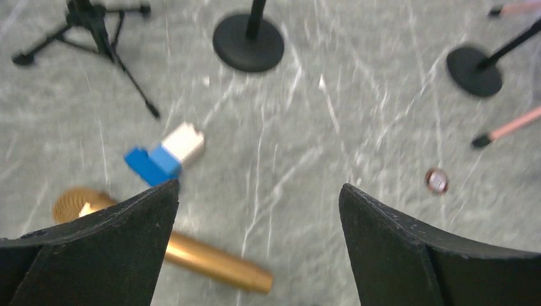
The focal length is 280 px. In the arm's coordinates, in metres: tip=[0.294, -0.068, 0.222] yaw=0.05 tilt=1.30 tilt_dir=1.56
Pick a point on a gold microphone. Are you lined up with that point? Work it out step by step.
Gold microphone: pixel (81, 201)
Where the gripper would land if lowered straight down: (225, 233)
Error right in the image ≈ -0.145 m
Error up in the image ≈ 0.018 m
Image right, in the arm's axes = (cos(yaw), sin(yaw)) = (cos(0.05), sin(0.05)) = (0.999, 0.050)
Image up, in the arm's axes = (-sin(yaw), cos(yaw)) = (-0.050, 0.999)
Move = error right × image right + error up × image up = -0.145 × (0.999, 0.050) + 0.018 × (-0.050, 0.999) = (-0.146, 0.011) m
Goal = tip + move = (0.294, -0.068) + (-0.146, 0.011) = (0.148, -0.057) m
Distance to move = √((-0.146)² + 0.011²) = 0.146 m
Lined up (within 0.02 m)? 0.146 ≥ 0.02, so no
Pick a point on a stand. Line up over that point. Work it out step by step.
Stand: pixel (247, 38)
Where the gripper would land if lowered straight down: (225, 233)
Error right in the image ≈ 0.008 m
Error up in the image ≈ 0.276 m
Image right, in the arm's axes = (cos(yaw), sin(yaw)) = (cos(0.05), sin(0.05)) = (0.999, 0.050)
Image up, in the arm's axes = (-sin(yaw), cos(yaw)) = (-0.050, 0.999)
Move = error right × image right + error up × image up = 0.008 × (0.999, 0.050) + 0.276 × (-0.050, 0.999) = (-0.006, 0.276) m
Goal = tip + move = (0.294, -0.068) + (-0.006, 0.276) = (0.288, 0.208) m
Distance to move = √((-0.006)² + 0.276²) = 0.276 m
Lined up to begin with (within 0.02 m)? 0.276 ≥ 0.02, so no
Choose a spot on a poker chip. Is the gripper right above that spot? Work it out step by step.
Poker chip: pixel (436, 180)
Where the gripper would land if lowered straight down: (225, 233)
Error right in the image ≈ 0.315 m
Error up in the image ≈ 0.090 m
Image right, in the arm's axes = (cos(yaw), sin(yaw)) = (cos(0.05), sin(0.05)) = (0.999, 0.050)
Image up, in the arm's axes = (-sin(yaw), cos(yaw)) = (-0.050, 0.999)
Move = error right × image right + error up × image up = 0.315 × (0.999, 0.050) + 0.090 × (-0.050, 0.999) = (0.310, 0.106) m
Goal = tip + move = (0.294, -0.068) + (0.310, 0.106) = (0.604, 0.038) m
Distance to move = √(0.310² + 0.106²) = 0.328 m
Lined up (within 0.02 m)? 0.328 ≥ 0.02, so no
